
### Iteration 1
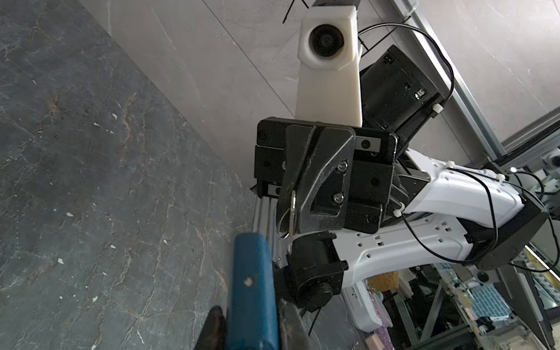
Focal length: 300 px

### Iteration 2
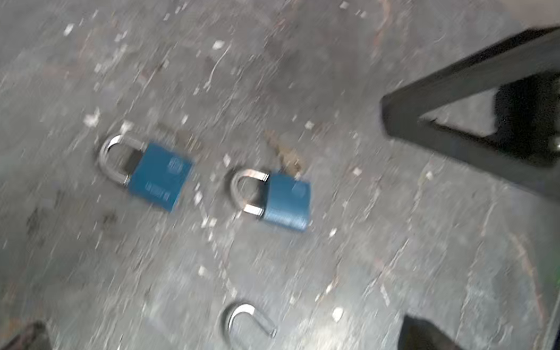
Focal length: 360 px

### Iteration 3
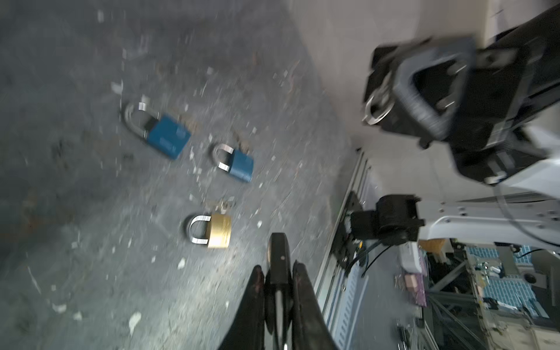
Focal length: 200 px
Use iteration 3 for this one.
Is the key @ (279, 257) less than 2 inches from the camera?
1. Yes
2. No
2. No
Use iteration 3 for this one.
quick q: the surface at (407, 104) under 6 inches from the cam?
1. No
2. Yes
2. Yes
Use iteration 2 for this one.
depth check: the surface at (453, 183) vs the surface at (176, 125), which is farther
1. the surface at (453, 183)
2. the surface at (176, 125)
1. the surface at (453, 183)
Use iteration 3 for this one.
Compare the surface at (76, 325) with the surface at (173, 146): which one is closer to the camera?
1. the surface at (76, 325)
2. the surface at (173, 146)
1. the surface at (76, 325)
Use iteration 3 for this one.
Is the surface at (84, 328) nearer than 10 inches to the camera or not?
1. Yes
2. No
1. Yes
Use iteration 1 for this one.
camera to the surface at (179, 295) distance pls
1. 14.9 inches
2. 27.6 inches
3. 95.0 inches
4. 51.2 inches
1. 14.9 inches
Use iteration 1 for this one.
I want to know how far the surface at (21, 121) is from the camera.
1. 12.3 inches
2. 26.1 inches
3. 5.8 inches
1. 12.3 inches
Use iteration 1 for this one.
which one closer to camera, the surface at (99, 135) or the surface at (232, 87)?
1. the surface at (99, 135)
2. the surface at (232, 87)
1. the surface at (99, 135)
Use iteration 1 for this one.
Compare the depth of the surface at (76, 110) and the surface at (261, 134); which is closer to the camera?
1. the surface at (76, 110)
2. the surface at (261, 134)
2. the surface at (261, 134)
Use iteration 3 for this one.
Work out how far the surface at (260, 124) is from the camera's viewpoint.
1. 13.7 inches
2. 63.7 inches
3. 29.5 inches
1. 13.7 inches
